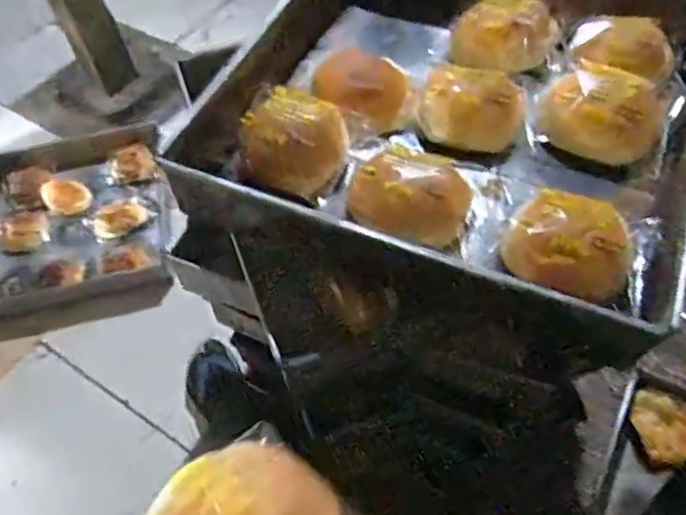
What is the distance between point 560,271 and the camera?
1.524 feet

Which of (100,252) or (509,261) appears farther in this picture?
(100,252)

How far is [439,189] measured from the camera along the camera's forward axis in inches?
19.81

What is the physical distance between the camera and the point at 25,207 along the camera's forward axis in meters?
1.351

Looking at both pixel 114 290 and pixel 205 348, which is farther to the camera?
pixel 114 290

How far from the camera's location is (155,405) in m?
1.071

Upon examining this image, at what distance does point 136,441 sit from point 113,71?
86.5cm

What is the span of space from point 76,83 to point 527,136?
145.8 cm

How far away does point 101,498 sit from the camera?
1.052 m

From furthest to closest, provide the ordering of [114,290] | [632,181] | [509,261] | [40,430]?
[114,290] → [40,430] → [632,181] → [509,261]

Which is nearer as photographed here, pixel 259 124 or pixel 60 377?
pixel 259 124

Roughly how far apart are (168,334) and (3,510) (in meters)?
0.394

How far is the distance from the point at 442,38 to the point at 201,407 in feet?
2.389

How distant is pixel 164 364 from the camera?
1.103 m

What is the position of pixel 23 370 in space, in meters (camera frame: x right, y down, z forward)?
(-0.601, 0.213, 1.134)

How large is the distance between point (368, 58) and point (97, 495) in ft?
2.883

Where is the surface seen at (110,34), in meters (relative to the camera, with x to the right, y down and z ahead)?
(-0.540, -0.518, 1.400)

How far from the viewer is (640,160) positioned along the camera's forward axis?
1.792 feet

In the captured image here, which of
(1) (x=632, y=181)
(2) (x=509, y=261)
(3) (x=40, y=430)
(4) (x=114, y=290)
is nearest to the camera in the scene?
(2) (x=509, y=261)

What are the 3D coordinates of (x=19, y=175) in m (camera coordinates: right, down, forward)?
(-0.737, -0.187, 1.375)

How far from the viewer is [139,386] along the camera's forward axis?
109.3cm

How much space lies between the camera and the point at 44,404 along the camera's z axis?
110.4cm

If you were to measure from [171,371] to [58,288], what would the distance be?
1.162 ft
